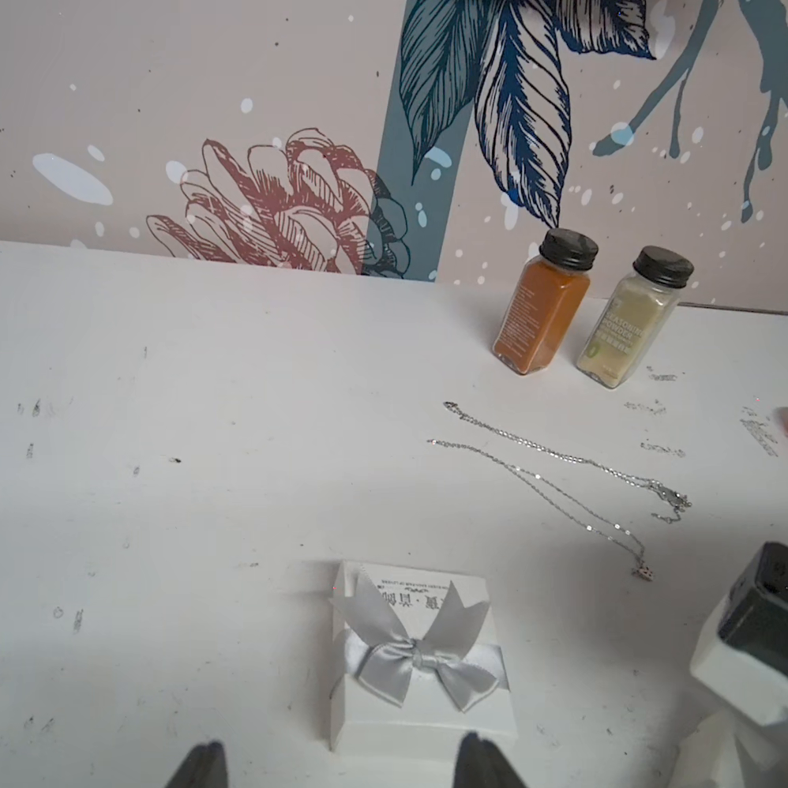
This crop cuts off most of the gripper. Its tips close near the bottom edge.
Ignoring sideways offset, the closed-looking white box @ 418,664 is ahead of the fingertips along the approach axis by 10 centimeters.
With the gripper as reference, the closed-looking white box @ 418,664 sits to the right.
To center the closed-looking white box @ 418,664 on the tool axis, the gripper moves 3 centimeters right and 8 centimeters down.
